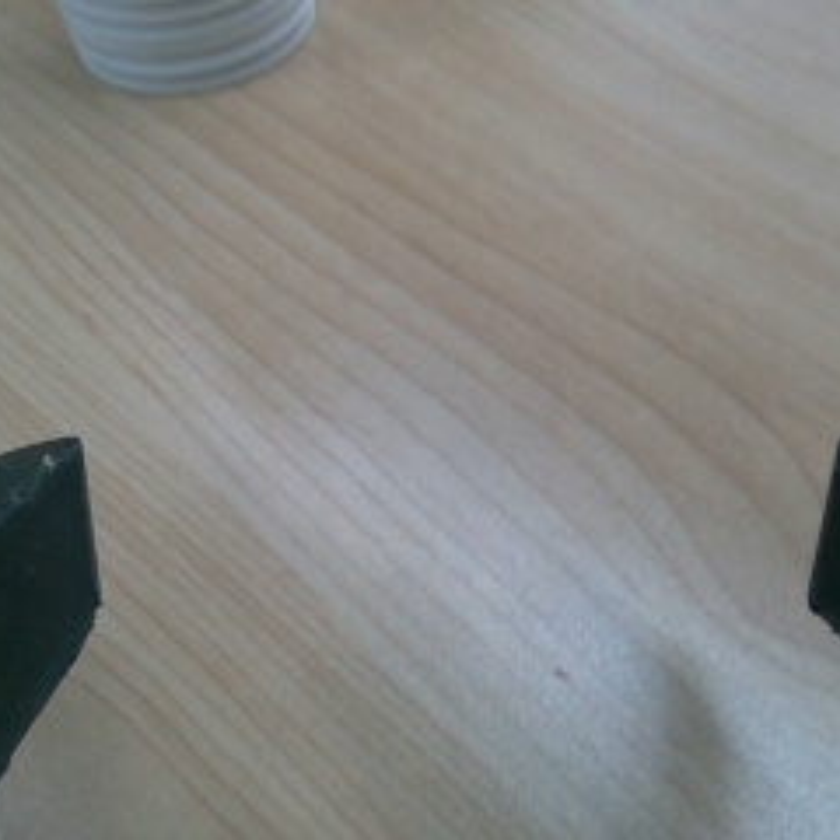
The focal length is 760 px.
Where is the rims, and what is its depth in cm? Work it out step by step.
Pixel: (187, 40)
Opposite edges: (75, 47), (299, 47)
Apparent size = 299 − 75 = 224 px
Real size ≈ 6.2 cm
Depth = focal length × real size / apparent size = 760 × 6.2 / 224 = 21.0 cm
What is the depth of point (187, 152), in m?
0.199
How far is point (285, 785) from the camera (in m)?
0.118
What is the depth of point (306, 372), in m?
0.159
